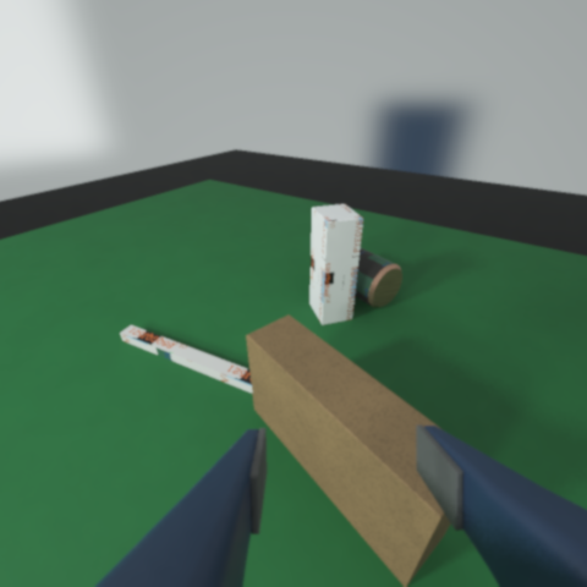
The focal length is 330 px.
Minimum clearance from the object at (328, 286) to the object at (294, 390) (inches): 4.4
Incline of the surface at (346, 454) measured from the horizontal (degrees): 90
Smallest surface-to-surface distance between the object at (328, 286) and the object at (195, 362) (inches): 4.7
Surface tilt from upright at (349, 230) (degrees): 0
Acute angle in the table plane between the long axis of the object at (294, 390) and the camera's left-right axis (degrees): 51
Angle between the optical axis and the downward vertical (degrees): 57
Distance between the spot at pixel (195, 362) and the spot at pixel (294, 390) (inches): 6.5
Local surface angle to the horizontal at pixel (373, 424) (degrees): 0
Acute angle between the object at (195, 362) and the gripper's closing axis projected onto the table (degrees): 27
